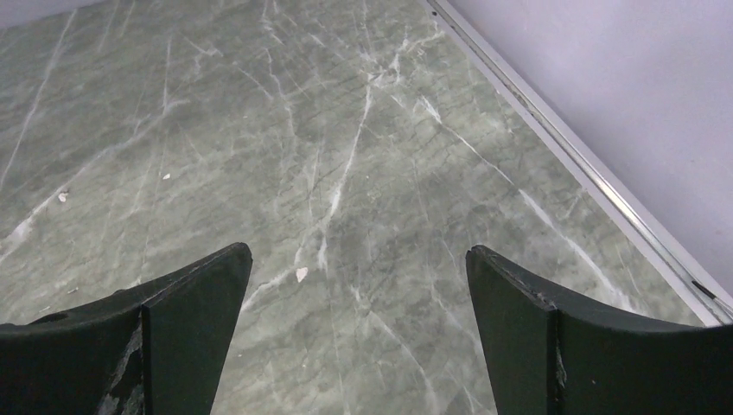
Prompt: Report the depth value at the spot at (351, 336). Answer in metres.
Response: roughly 0.213m

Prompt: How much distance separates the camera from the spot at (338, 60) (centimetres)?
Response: roughly 33.3cm

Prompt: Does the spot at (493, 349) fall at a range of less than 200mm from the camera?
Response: yes

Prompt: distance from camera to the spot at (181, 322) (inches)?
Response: roughly 3.8in

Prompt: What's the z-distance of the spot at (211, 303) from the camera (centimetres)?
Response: roughly 11.4cm

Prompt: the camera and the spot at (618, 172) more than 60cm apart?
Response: no

